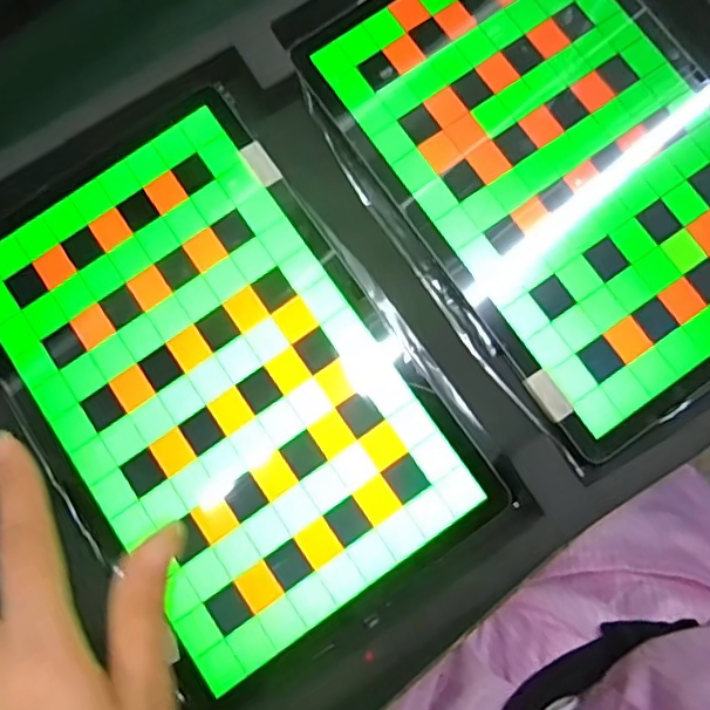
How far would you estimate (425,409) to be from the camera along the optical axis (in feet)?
1.015

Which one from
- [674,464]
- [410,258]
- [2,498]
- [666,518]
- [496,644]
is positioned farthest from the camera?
[666,518]

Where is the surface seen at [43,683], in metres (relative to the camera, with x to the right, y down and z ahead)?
(-0.088, 0.093, 0.199)

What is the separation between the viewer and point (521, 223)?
1.039 feet

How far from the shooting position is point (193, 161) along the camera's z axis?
32.7cm

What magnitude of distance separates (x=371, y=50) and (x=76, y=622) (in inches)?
11.08

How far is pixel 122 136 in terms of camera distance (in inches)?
13.10

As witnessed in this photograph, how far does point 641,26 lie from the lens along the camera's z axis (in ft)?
1.073

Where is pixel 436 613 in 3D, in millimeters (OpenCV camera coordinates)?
(36, 113, 301)

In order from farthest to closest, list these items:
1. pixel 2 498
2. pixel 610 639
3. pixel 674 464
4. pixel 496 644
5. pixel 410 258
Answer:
pixel 496 644 > pixel 610 639 > pixel 410 258 > pixel 674 464 > pixel 2 498

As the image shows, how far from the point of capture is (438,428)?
308 mm

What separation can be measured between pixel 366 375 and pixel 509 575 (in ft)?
0.355

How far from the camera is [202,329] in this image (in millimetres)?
319

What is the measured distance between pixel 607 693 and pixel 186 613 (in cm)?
20.0

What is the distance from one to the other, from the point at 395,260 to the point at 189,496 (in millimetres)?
146

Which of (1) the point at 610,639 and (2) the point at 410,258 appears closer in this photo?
(2) the point at 410,258

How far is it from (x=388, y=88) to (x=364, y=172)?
45mm

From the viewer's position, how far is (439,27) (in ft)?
1.086

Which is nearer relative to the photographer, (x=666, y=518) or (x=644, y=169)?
(x=644, y=169)

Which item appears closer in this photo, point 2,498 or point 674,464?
point 2,498

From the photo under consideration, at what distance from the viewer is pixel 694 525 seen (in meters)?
0.481

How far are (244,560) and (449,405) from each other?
0.116 meters

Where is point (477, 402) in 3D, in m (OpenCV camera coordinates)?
(0.058, 0.022, 0.312)
